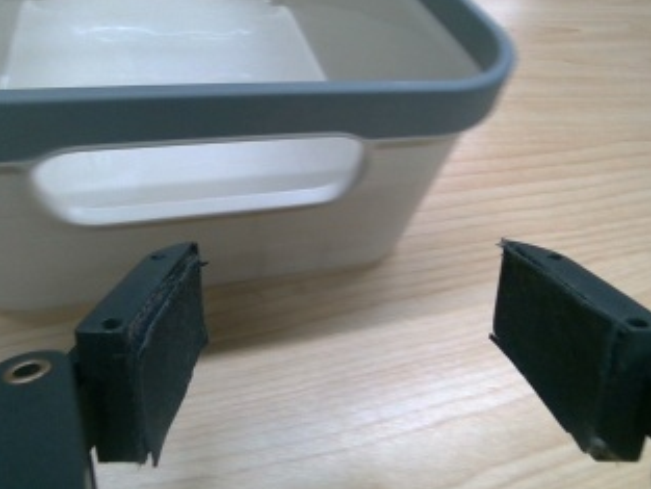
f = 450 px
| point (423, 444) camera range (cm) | 15.0 |
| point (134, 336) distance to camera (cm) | 6.6 |
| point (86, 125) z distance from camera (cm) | 10.0 |
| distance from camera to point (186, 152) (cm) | 22.0 |
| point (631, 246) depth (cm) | 23.1 |
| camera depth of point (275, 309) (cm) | 17.1 |
